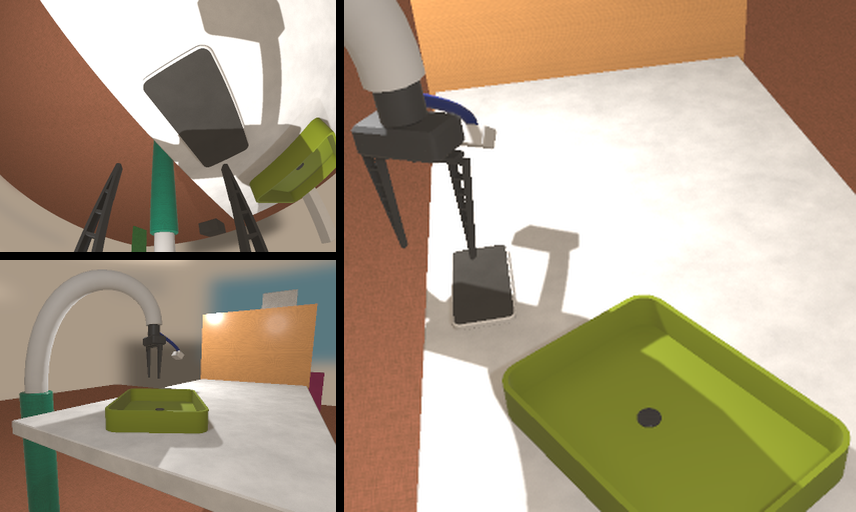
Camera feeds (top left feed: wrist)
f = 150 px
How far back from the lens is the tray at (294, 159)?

174 mm

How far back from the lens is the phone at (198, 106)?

138 mm

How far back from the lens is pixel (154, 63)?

122 mm

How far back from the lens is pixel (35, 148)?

1186 mm

